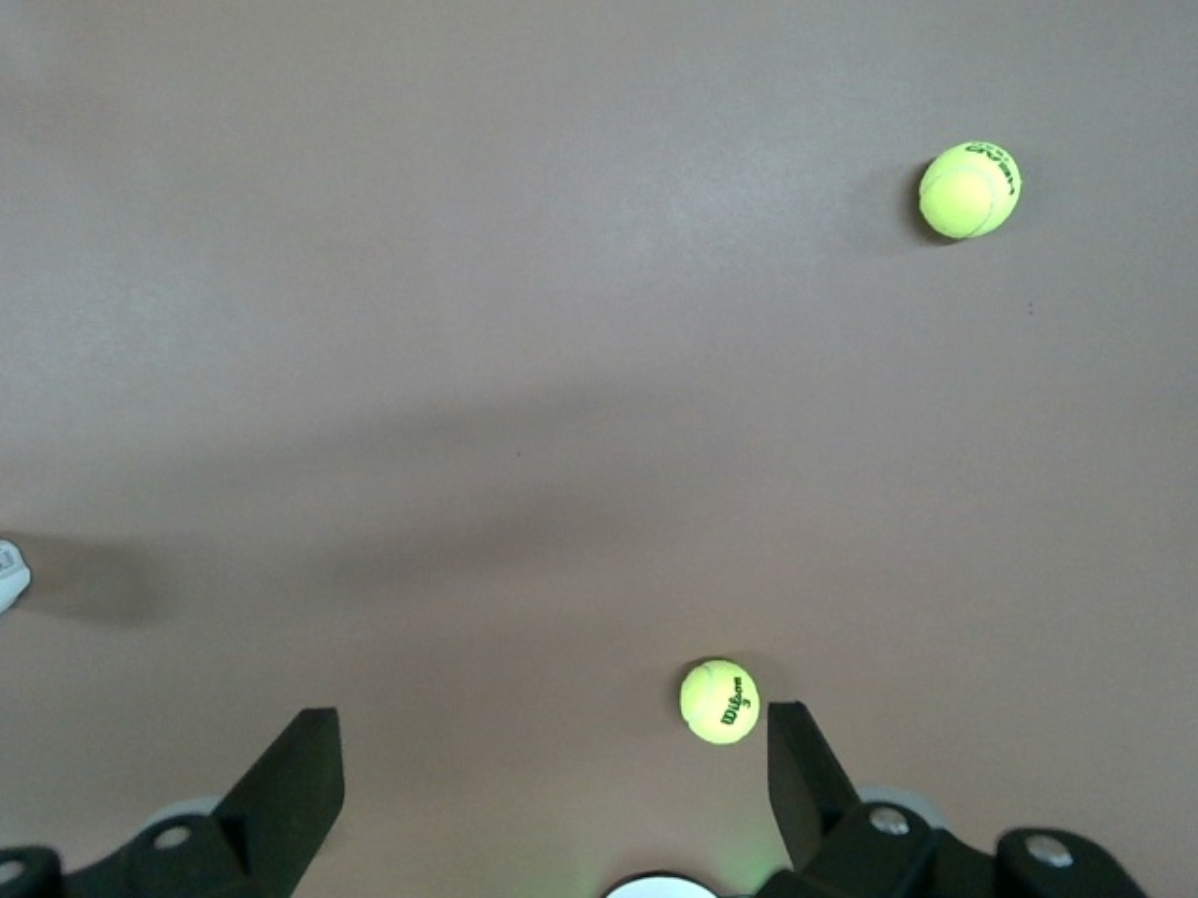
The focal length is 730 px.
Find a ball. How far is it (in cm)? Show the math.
Pixel: (970, 186)
Edges: (949, 149), (990, 231)
Apparent span = sqrt((990 - 949)^2 + (231 - 149)^2) = 92 px
True span: about 6.6 cm
Depth = focal length * true span / apparent span = 730 * 6.6 / 92 = 52.4 cm
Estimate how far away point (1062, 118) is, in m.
0.55
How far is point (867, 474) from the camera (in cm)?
61.4
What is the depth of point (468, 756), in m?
0.69
